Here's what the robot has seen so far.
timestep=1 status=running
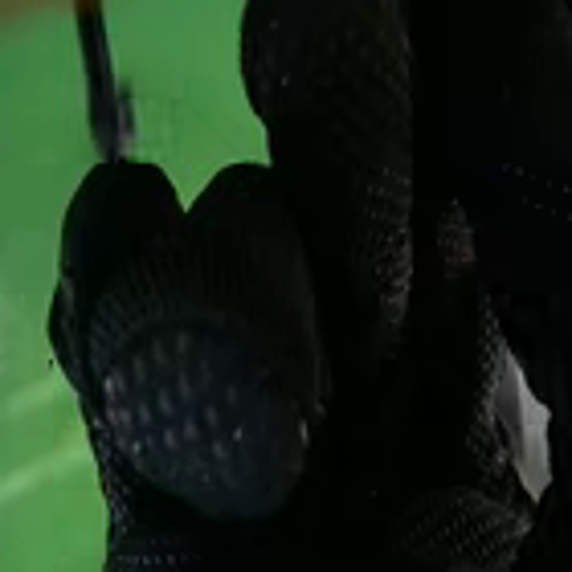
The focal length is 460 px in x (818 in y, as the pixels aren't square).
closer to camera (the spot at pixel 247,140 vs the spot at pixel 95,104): the spot at pixel 95,104
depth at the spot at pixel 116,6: 1.19 metres
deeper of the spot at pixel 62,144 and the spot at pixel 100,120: the spot at pixel 62,144
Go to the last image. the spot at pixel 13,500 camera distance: 1.25 metres
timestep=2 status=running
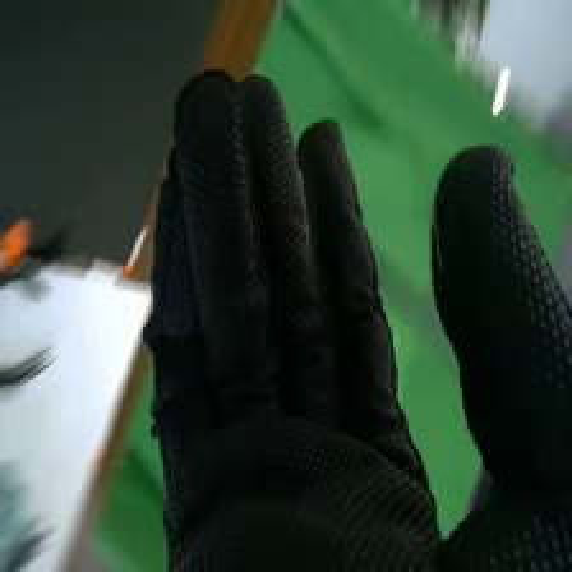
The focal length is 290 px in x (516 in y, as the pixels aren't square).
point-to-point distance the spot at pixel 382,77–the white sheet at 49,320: 1.38 metres
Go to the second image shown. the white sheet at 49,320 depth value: 0.27 metres
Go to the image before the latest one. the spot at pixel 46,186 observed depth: 1.21 metres
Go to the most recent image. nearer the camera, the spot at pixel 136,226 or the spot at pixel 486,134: the spot at pixel 136,226
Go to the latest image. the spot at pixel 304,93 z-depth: 1.36 metres
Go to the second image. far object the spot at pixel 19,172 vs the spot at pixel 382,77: the spot at pixel 382,77
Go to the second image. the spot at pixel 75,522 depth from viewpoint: 0.43 metres
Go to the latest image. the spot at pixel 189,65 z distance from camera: 0.32 metres
